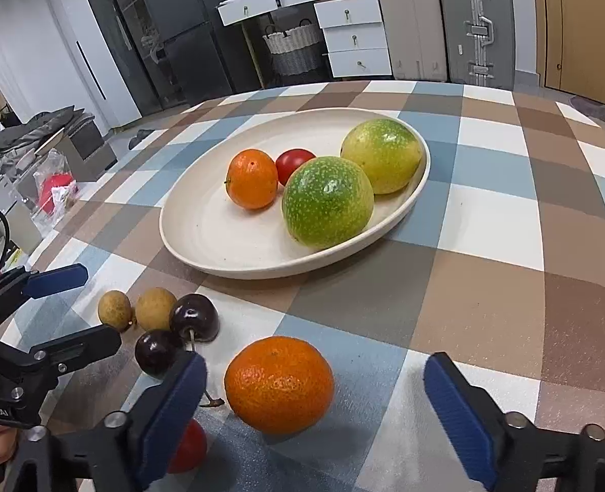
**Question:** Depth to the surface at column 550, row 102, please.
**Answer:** around 30.4 centimetres

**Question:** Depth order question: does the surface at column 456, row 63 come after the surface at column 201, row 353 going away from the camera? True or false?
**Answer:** true

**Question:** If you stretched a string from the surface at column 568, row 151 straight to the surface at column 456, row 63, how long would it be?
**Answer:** around 198.9 centimetres

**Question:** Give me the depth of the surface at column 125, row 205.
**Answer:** around 34.6 centimetres

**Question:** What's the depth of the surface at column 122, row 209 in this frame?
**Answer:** around 34.2 centimetres

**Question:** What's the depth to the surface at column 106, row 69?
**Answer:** around 260.3 centimetres

